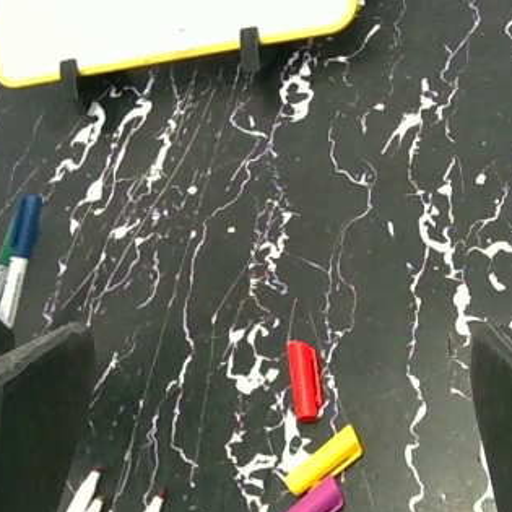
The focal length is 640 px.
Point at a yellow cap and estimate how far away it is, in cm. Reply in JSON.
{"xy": [342, 449], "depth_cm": 30.6}
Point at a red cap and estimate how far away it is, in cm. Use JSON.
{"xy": [303, 356], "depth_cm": 33.6}
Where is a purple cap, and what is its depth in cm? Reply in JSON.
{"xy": [324, 501], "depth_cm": 29.7}
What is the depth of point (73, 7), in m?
0.481
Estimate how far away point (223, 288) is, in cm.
38.4
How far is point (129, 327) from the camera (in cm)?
39.0
